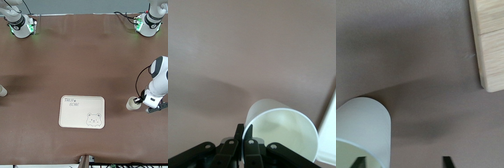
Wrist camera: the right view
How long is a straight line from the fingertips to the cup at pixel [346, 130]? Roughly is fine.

Distance from the fingertips to the cup at pixel [346, 130]: 7 cm.

